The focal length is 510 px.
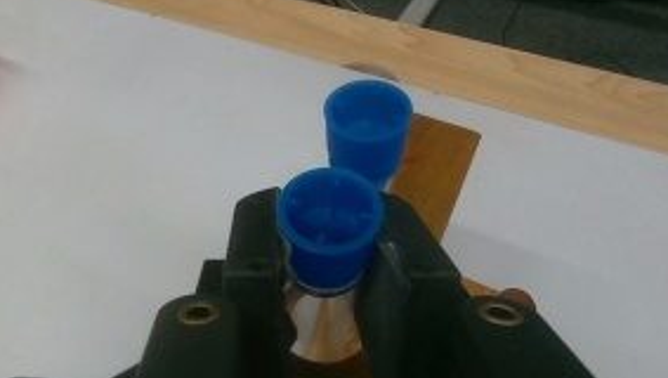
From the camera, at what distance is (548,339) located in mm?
68

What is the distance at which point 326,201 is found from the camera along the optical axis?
0.309 feet

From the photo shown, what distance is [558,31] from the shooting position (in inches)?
60.71

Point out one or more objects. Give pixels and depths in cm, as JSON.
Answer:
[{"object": "blue-capped tube", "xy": [331, 227], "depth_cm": 9.6}]

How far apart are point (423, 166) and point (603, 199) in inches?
6.10

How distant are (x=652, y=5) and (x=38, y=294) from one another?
6.207 ft

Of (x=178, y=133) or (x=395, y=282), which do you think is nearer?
(x=395, y=282)

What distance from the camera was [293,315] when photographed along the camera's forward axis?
3.59 inches

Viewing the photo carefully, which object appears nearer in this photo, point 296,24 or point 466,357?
point 466,357

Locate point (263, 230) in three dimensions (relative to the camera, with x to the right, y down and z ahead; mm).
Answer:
(-12, 7, 87)

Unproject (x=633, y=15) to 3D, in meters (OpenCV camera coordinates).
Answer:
(0.859, -0.501, 1.623)

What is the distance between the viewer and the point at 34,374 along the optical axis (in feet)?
0.583

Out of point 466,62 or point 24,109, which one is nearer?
point 24,109

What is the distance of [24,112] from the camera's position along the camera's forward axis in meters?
0.273

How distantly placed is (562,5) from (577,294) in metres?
1.636

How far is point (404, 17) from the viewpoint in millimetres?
1509

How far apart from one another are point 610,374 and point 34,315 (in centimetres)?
22.5

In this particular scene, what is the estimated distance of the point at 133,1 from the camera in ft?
1.305
